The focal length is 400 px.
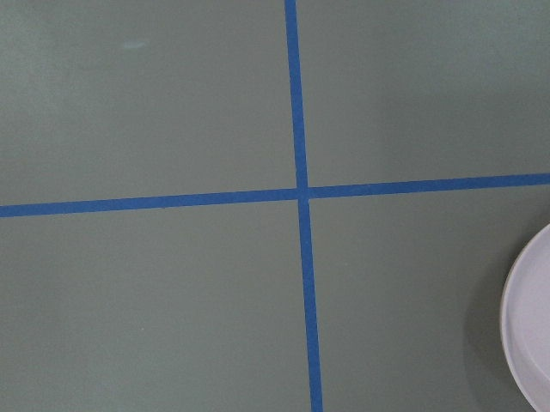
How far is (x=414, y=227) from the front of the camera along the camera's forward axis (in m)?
0.350

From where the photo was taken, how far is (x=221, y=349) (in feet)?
1.132

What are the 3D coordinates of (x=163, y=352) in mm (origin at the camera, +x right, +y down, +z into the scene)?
(-96, 125, 345)

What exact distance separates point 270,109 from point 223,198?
0.090 metres

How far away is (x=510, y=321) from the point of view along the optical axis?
33.3cm

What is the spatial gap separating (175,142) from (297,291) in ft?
0.555

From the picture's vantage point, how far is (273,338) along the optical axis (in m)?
0.346

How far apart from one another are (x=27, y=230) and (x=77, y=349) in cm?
11.3

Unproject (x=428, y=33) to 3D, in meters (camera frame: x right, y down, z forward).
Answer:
(0.138, -0.157, 0.358)

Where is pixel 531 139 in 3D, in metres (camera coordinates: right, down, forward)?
(0.228, -0.061, 0.354)

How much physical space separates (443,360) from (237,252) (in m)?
0.202

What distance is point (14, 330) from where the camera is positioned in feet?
1.132

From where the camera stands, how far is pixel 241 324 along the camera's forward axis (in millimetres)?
346

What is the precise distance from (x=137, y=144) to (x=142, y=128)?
1.5cm

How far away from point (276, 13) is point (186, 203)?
0.189 metres

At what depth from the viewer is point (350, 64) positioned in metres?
0.357

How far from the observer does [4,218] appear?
0.349m

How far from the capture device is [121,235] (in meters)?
0.349
